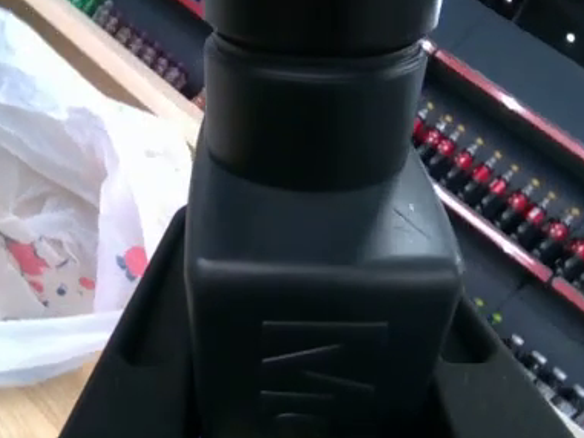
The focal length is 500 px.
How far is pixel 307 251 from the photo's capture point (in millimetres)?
63

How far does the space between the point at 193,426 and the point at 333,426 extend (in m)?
0.021

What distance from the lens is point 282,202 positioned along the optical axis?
0.070 meters

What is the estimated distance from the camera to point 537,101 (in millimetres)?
2226

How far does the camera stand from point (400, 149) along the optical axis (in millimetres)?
76

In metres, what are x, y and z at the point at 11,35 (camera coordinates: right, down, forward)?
(-0.228, -0.149, 0.392)

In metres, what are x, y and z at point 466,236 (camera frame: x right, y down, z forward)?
(0.675, 0.073, 2.024)

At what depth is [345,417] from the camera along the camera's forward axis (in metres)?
0.076

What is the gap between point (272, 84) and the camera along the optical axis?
2.53 inches

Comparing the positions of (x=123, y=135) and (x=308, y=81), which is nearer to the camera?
(x=308, y=81)

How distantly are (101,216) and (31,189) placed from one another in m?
0.144

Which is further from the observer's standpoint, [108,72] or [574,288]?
[574,288]

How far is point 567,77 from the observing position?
2242mm

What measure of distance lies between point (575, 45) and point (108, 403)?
8.761 feet

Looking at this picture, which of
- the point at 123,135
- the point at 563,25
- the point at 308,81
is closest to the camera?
the point at 308,81

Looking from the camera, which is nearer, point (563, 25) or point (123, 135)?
point (123, 135)

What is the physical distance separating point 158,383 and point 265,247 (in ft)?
0.095

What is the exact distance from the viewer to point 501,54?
2288 millimetres

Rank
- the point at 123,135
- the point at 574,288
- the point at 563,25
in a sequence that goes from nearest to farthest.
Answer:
1. the point at 123,135
2. the point at 574,288
3. the point at 563,25

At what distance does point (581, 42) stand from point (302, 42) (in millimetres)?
2660

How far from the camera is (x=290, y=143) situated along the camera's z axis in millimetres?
68

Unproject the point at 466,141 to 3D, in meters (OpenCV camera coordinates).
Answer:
(0.714, -0.317, 2.152)

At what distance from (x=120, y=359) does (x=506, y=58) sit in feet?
8.226
